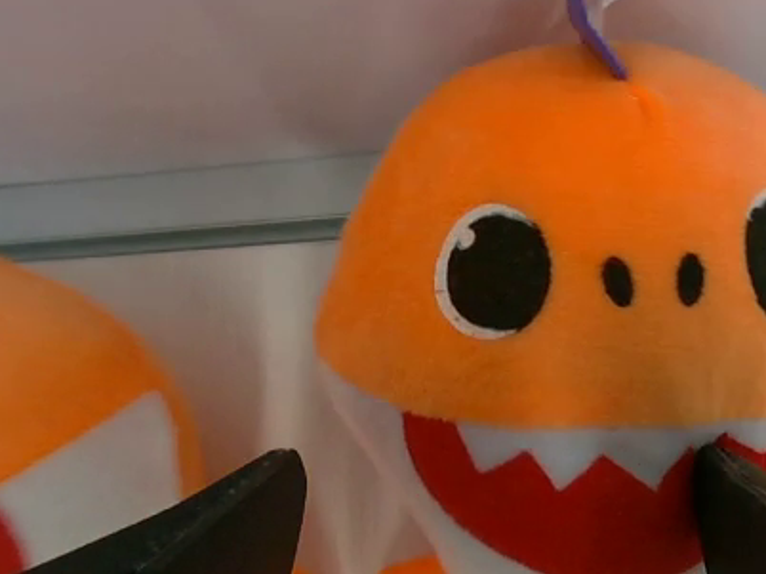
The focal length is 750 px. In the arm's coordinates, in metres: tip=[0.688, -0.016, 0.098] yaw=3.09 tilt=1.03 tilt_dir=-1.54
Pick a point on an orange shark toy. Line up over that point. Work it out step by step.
Orange shark toy: at (33, 433)
Where the gripper would land: (494, 468)
Error right in the image ≈ -0.091 m
Error up in the image ≈ 0.007 m
Image right, in the arm's axes = (cos(yaw), sin(yaw)) = (cos(3.09), sin(3.09)) = (-0.999, 0.052)
Image up, in the arm's axes = (-sin(yaw), cos(yaw)) = (-0.052, -0.999)
Move = error right · image right + error up · image up = -0.091 · (-0.999, 0.052) + 0.007 · (-0.052, -0.999) = (0.091, -0.012) m
Goal = tip + move = (0.688, -0.016) + (0.091, -0.012) = (0.779, -0.028) m
Length of the move = √(0.091² + (-0.012)²) = 0.092 m
Lined up before moving (within 0.02 m)? 0.092 ≥ 0.02, so no
